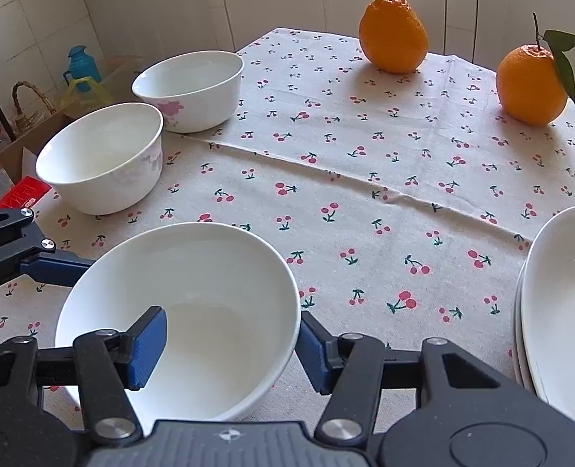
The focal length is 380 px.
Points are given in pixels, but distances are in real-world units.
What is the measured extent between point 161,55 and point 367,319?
1641 mm

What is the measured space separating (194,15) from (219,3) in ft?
0.47

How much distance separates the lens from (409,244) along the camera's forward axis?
0.808 ft

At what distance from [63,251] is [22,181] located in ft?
1.88

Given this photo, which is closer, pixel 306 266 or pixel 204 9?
pixel 306 266

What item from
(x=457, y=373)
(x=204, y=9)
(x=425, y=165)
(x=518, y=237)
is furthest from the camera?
(x=204, y=9)

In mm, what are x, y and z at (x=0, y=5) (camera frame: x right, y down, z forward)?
(-1180, -993, 1080)

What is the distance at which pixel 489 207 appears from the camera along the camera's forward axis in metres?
0.26

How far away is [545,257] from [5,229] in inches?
11.98

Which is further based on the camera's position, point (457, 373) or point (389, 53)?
point (389, 53)

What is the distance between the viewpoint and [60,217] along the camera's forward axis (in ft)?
0.96

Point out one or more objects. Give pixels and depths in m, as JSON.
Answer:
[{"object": "white bowl", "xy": [185, 318], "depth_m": 0.172}]

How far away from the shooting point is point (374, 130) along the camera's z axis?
337mm

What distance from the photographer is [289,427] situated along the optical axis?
5.7 centimetres

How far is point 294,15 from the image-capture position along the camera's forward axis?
3.567 ft

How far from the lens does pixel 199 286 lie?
0.17m

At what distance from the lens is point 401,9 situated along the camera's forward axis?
354 millimetres

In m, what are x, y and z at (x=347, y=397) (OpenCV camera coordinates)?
(0.012, 0.032, 0.070)
